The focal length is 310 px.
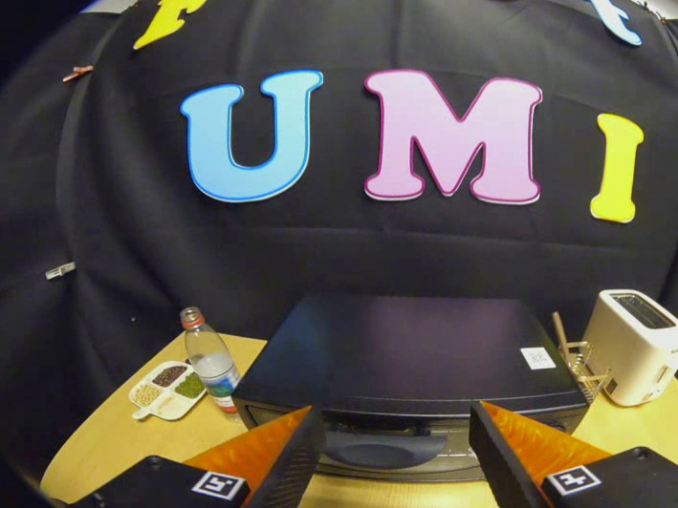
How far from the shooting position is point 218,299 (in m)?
0.721

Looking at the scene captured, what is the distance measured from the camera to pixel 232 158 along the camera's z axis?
613 millimetres

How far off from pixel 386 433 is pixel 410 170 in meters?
0.512

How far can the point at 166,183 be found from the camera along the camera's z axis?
65.1 cm

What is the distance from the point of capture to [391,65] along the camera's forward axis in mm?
515

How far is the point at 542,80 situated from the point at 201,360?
0.848 m

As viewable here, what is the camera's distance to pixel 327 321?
0.368 meters

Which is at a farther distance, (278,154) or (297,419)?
(278,154)

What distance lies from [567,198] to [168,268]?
3.118 ft

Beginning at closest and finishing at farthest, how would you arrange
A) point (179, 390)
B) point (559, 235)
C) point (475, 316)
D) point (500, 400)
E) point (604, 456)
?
point (604, 456), point (500, 400), point (475, 316), point (179, 390), point (559, 235)

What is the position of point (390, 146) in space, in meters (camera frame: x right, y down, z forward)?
(0.090, -0.238, 0.563)

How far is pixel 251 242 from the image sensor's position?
2.179 feet

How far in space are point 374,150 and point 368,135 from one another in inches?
1.47

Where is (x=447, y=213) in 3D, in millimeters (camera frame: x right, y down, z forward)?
(209, -95, 586)

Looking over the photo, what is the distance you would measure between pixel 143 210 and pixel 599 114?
110.6 centimetres

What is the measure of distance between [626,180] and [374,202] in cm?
61.1

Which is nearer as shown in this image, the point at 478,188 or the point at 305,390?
the point at 305,390

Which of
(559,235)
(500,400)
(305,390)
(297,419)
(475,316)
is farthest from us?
(559,235)

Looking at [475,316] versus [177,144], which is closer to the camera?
[475,316]

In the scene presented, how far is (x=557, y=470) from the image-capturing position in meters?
0.055

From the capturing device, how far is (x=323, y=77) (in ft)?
1.774

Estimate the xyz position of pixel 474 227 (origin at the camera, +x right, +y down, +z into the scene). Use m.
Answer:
(0.269, -0.065, 0.585)

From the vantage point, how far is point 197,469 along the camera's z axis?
0.069m
